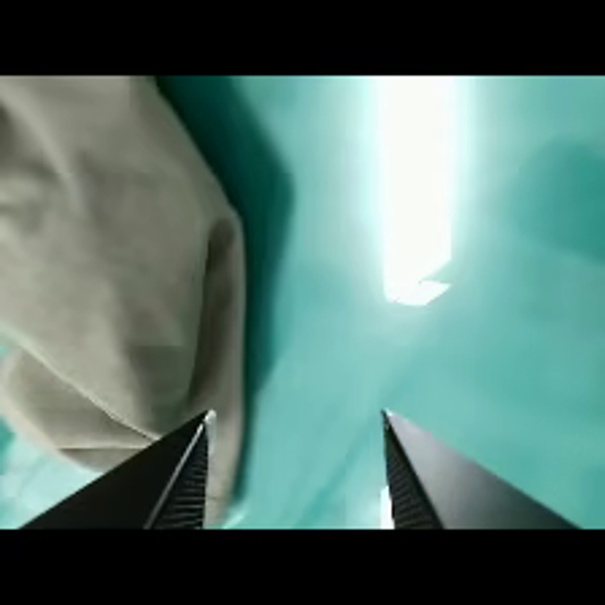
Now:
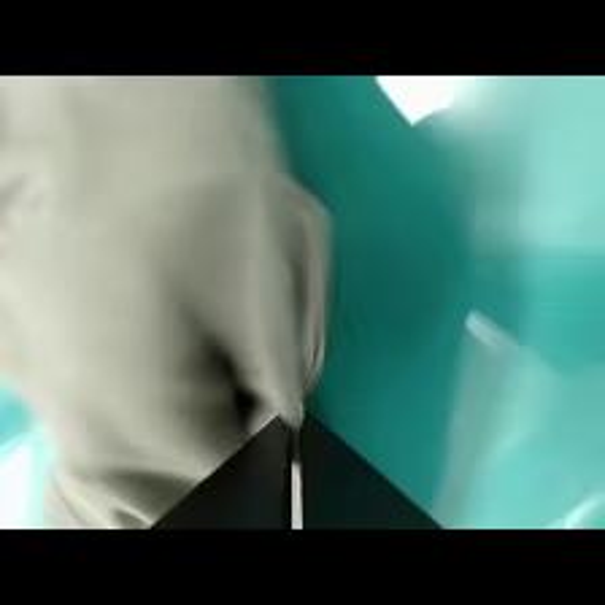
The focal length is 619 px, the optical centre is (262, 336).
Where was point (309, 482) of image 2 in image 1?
on the gripper
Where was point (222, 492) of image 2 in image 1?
on the gripper
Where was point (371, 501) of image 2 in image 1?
on the gripper
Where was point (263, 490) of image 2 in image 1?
on the gripper
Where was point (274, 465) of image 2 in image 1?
on the gripper
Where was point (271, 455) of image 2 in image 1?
on the gripper
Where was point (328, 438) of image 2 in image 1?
on the gripper
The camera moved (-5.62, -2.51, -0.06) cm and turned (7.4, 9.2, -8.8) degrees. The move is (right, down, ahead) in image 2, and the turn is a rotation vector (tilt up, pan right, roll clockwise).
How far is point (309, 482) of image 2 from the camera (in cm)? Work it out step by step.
Match in image 1: it moves with the camera, so can't triangulate
Estimated depth ≈ 12.4 cm
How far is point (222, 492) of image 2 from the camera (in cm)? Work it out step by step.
Match in image 1: it moves with the camera, so can't triangulate
Estimated depth ≈ 11.7 cm
